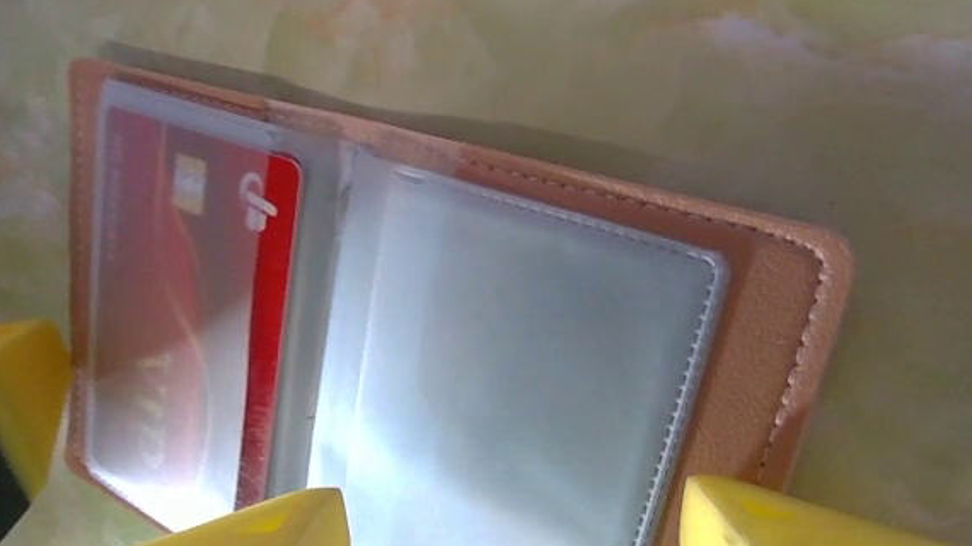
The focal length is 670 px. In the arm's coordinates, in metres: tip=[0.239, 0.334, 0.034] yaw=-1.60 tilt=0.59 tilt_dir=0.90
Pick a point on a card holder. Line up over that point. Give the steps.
Card holder: at (527, 342)
Where the gripper would land: (555, 473)
Error right in the picture: about -0.005 m
Error up in the picture: about 0.021 m
Picture right, in the arm's axes = (cos(yaw), sin(yaw)) = (cos(-1.60), sin(-1.60)) = (-0.029, -1.000)
Picture up, in the arm's axes = (-sin(yaw), cos(yaw)) = (1.000, -0.029)
Move = error right * picture right + error up * picture up = -0.005 * (-0.029, -1.000) + 0.021 * (1.000, -0.029) = (0.021, 0.004) m
Target = tip + move = (0.239, 0.334) + (0.021, 0.004) = (0.260, 0.338) m
Distance to move = sqrt(0.021^2 + 0.004^2) = 0.021 m
Already lined up (within 0.02 m)? 0.021 >= 0.02, so no
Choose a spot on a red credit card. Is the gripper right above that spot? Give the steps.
Red credit card: at (195, 234)
Where the gripper would land: (555, 473)
Error right in the picture: about -0.075 m
Error up in the picture: about 0.038 m
Picture right, in the arm's axes = (cos(yaw), sin(yaw)) = (cos(-1.60), sin(-1.60)) = (-0.029, -1.000)
Picture up, in the arm's axes = (-sin(yaw), cos(yaw)) = (1.000, -0.029)
Move = error right * picture right + error up * picture up = -0.075 * (-0.029, -1.000) + 0.038 * (1.000, -0.029) = (0.040, 0.074) m
Target = tip + move = (0.239, 0.334) + (0.040, 0.074) = (0.279, 0.408) m
Distance to move = sqrt(0.040^2 + 0.074^2) = 0.084 m
Lined up (within 0.02 m)? 0.084 >= 0.02, so no
